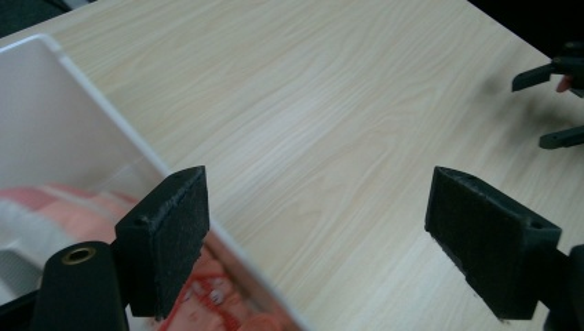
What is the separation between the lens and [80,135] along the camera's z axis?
11.23 inches

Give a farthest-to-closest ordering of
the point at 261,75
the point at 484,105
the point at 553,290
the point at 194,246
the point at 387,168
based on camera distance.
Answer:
the point at 484,105 > the point at 261,75 > the point at 387,168 > the point at 194,246 > the point at 553,290

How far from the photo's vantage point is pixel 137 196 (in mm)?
273

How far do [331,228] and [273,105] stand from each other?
0.15 m

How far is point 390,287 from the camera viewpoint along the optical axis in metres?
0.28

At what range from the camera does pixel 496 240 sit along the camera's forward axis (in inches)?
2.81

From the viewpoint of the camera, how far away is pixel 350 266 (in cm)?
27.7

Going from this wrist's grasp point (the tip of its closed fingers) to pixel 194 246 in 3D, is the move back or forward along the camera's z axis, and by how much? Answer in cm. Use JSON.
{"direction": "back", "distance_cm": 2.8}

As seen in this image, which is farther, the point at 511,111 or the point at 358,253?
the point at 511,111

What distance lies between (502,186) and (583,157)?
14.3 cm

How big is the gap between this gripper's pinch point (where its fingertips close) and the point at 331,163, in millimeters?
209

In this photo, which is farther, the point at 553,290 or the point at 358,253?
the point at 358,253

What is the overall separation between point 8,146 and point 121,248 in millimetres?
277

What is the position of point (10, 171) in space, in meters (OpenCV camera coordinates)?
(-0.243, 0.005, 0.256)

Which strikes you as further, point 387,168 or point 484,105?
point 484,105

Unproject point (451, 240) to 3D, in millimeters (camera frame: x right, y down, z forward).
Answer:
(46, 22, 87)

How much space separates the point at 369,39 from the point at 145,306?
1.400ft

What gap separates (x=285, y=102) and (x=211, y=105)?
0.271 ft

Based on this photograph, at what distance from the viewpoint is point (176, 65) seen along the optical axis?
0.34 metres

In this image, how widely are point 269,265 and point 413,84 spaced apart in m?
0.29

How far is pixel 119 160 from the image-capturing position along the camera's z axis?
284 mm

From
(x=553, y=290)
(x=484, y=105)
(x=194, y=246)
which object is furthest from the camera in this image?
(x=484, y=105)

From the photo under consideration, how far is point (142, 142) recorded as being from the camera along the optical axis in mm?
296

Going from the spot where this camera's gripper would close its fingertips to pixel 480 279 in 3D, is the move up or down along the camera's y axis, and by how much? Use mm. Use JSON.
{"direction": "down", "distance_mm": 22}

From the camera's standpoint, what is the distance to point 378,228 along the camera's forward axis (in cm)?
29.8

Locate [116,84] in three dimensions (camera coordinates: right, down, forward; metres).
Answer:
(-0.188, -0.086, 0.317)

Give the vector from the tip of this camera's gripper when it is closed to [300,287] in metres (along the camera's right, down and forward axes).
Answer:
(-0.002, 0.100, 0.149)
